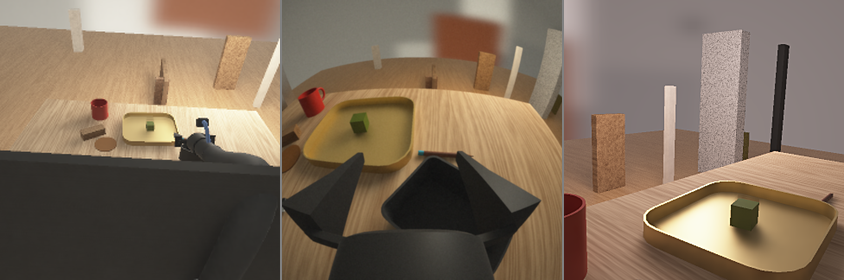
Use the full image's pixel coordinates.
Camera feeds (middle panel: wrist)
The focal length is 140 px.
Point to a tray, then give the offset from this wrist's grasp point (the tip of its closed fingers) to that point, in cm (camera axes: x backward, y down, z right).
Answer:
[374, 142], offset (-13.2, -1.2, -8.9)

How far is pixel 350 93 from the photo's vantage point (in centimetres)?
46.4

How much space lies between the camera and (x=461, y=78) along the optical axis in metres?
2.446

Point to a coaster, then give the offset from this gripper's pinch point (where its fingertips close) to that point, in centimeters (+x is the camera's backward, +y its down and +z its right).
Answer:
(287,158), offset (-8.2, 3.3, -33.1)

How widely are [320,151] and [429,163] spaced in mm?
252

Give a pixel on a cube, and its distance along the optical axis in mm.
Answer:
[360, 123], 276 mm

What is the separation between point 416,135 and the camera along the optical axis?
295 mm

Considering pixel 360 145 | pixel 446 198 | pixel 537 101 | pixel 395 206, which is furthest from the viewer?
pixel 537 101

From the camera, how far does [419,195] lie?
0.647ft

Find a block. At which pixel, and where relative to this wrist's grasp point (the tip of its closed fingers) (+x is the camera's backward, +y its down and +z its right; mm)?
[286,137], offset (-106, -26, -374)

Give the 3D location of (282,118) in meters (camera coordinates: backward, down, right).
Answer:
(-0.371, -0.101, -0.630)

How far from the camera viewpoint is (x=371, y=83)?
7.386 ft

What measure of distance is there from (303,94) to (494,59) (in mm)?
2346

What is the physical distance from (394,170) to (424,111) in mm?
194

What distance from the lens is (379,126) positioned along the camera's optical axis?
1.020ft

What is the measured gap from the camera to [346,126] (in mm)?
313

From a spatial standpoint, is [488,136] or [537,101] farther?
[537,101]

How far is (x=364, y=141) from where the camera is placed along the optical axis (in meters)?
0.275

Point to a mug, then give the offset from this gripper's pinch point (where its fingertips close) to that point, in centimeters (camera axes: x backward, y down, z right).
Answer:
(312, 101), offset (-19.0, -14.7, -34.8)

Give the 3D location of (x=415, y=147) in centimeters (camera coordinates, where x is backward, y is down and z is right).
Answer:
(-27.2, 1.4, -1.4)

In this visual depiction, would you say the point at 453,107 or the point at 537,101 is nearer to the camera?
the point at 453,107

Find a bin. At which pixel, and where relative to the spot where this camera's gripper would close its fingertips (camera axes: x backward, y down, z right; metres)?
(436, 204), offset (-0.046, 0.079, 0.036)

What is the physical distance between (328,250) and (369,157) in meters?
0.186
